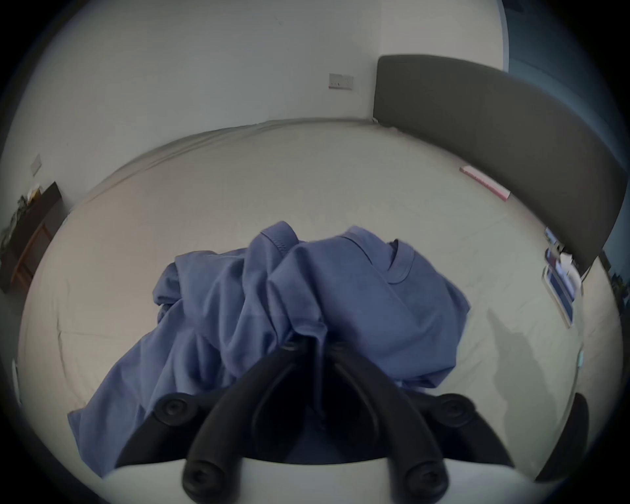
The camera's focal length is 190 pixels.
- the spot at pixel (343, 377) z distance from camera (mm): 67
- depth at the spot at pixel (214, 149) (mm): 516
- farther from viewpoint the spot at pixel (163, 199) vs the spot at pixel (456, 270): spot at pixel (163, 199)
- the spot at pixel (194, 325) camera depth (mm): 108
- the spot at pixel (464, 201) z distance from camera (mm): 326
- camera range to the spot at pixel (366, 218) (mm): 256
